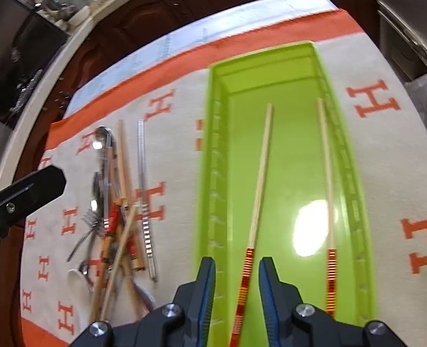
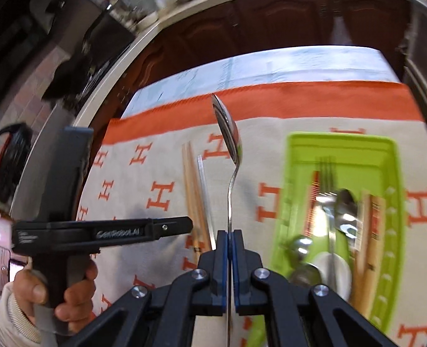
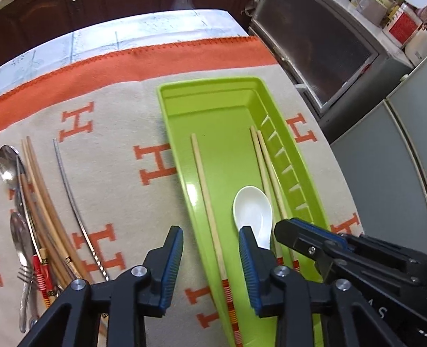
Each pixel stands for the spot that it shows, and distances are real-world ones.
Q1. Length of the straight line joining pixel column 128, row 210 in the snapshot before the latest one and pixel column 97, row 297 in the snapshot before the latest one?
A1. I'd say 7.3 inches.

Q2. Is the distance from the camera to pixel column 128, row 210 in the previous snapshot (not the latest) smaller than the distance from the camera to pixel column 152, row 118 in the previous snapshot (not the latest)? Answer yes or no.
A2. yes

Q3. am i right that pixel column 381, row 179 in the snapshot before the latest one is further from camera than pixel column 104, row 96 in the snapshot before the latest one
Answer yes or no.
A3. no

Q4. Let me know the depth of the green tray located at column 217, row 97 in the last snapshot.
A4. Estimated at 8.8 inches.

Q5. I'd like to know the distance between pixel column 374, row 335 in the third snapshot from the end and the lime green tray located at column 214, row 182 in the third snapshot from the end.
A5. ~6.4 inches

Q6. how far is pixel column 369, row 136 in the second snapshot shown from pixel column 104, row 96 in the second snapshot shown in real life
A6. The distance is about 25.5 inches.

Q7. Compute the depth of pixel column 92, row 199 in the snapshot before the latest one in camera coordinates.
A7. I'd estimate 14.9 inches.

